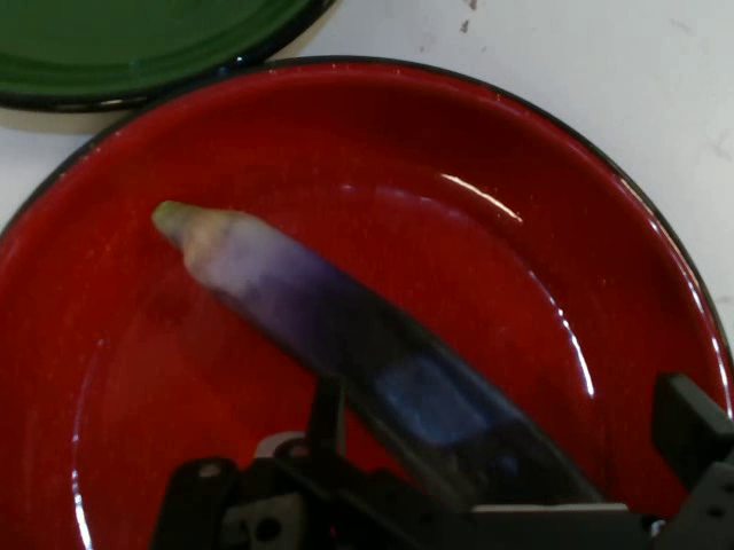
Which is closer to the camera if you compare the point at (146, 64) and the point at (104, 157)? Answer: The closer one is the point at (104, 157).
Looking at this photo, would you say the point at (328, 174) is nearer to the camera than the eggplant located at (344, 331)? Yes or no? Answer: No.
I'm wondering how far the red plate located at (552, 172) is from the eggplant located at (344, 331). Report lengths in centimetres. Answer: Somewhere around 8.9 cm.
